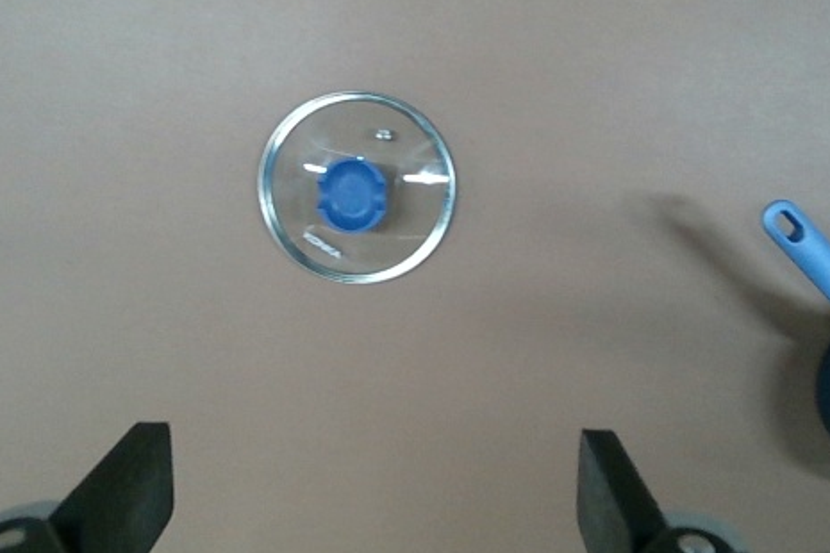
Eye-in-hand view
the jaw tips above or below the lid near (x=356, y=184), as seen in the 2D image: Below
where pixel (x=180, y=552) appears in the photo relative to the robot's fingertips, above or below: Below
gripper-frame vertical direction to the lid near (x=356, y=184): Up
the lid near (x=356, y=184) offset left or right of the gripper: Left: 4.2 centimetres
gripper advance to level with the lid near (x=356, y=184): 40.7 centimetres
